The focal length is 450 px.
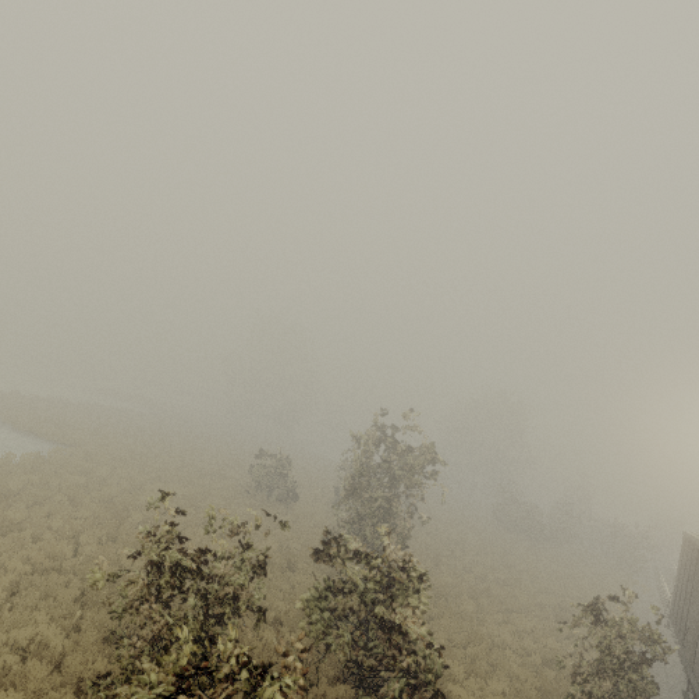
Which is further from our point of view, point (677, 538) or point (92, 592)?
point (677, 538)

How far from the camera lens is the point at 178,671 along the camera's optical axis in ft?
16.3

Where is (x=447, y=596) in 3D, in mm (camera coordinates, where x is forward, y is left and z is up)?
(18174, -3984, -10177)

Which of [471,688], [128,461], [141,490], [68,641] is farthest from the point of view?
[128,461]

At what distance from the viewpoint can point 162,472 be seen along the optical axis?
2431 centimetres

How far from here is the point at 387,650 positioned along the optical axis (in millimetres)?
8323

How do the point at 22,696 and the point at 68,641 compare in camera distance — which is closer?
the point at 22,696

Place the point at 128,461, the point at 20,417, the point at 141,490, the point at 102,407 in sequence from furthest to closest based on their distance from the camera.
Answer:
1. the point at 102,407
2. the point at 20,417
3. the point at 128,461
4. the point at 141,490

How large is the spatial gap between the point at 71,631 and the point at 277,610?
17.8ft

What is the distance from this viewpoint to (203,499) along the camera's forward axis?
21.5m

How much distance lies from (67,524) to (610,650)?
50.7ft

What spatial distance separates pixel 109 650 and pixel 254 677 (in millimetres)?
5784

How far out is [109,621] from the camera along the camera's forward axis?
9498 mm

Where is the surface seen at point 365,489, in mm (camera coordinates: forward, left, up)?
(17858, -618, -5707)

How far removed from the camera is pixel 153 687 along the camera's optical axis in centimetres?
465

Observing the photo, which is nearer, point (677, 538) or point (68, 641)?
point (68, 641)

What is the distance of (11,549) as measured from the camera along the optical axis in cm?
1141

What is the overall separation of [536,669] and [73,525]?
15737 mm

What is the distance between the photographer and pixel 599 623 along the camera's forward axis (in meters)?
11.4

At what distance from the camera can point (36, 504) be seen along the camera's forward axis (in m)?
15.6

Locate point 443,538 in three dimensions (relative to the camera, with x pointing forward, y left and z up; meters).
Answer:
(28.85, -6.04, -12.34)
